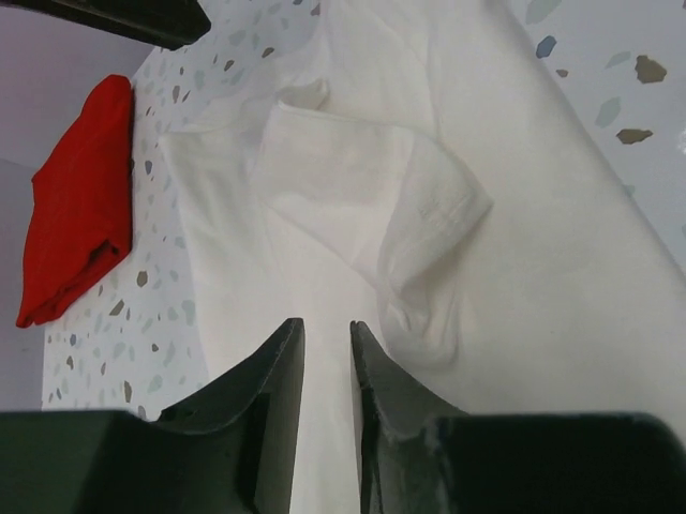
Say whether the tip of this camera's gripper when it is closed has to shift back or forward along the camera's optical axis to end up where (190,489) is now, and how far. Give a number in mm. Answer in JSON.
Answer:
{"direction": "back", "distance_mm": 95}

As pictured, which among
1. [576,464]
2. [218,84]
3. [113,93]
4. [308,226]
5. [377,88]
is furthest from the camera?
[113,93]

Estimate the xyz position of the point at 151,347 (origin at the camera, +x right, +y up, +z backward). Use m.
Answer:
(-0.153, -0.067, -0.320)

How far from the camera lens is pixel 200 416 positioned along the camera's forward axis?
69 mm

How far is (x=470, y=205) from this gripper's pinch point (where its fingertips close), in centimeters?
7.2

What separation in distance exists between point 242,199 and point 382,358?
0.208 meters

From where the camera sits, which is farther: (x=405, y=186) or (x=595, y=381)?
(x=405, y=186)

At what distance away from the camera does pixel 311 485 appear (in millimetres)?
203

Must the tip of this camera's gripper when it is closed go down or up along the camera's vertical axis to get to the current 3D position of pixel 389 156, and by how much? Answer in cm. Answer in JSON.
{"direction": "up", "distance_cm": 7.2}

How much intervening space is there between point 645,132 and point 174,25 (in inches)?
7.25

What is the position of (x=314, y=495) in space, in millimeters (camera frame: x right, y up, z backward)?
(-17, -114, -201)

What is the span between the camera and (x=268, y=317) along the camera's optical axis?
0.246 meters

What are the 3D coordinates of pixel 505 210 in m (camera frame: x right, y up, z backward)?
(0.062, 0.020, -0.167)

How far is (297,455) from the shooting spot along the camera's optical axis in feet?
0.695

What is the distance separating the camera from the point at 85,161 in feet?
1.288

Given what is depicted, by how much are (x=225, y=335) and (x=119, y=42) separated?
1.296 feet

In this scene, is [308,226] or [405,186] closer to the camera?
[405,186]

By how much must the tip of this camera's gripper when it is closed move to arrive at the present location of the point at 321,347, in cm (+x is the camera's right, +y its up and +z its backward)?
(-0.7, -2.1, -6.9)

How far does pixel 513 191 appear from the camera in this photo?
164 mm

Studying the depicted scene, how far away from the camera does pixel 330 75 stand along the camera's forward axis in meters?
0.234

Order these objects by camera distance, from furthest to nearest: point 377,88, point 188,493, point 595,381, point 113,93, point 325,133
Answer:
point 113,93 → point 377,88 → point 325,133 → point 595,381 → point 188,493

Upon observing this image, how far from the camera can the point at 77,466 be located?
32 millimetres

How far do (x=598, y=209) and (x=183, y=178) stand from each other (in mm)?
256

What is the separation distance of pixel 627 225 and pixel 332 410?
148 mm

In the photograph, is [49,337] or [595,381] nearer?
[595,381]

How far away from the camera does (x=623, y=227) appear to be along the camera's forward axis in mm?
145

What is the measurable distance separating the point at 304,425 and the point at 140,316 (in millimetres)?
199
